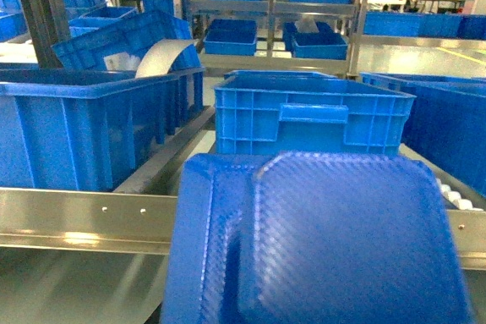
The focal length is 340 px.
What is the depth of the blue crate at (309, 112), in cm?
52.6
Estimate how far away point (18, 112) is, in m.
0.448
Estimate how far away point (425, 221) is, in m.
0.062
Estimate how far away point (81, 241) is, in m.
0.512
